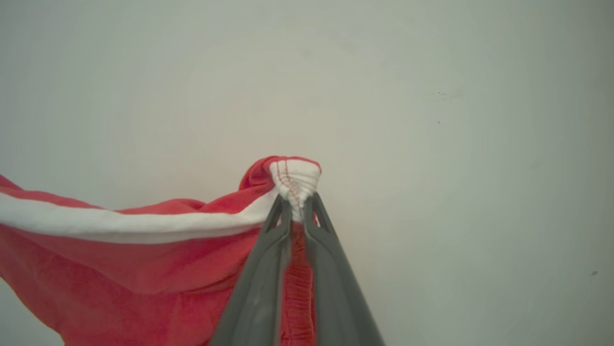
Determine whether pixel (316, 132) is positioned at a distance of less than 4 inches from the camera. no
Determine whether pixel (479, 277) is positioned at a distance of less than 19 inches from the camera. yes
From this vantage point, how far off is pixel (314, 67) (inches)? Round it. Don't use digits. nine inches
From the camera, how far is pixel (456, 163) (inches)? Round it. Don't use digits. nine inches
How far away from the viewer does pixel (391, 322) sit (inches)? Round it. Don't use digits. nine inches
Range to pixel (371, 162) (inches)? Round it. Don't use digits. nine inches
Say the depth of pixel (468, 275). Give it in inches. Round it. Don't use digits. nine inches
